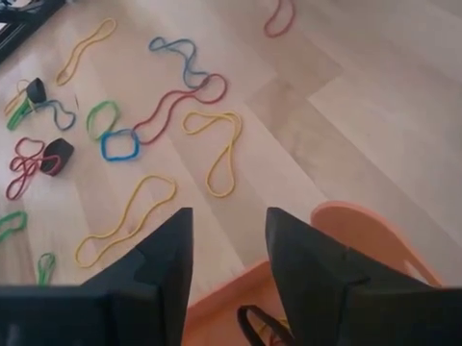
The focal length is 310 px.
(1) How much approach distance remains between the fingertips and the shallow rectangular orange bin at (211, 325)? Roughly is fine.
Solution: roughly 4 inches
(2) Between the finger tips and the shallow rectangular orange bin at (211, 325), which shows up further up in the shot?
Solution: the finger tips
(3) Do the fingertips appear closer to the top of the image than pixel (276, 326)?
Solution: yes
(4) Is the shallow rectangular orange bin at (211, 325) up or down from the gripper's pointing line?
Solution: down
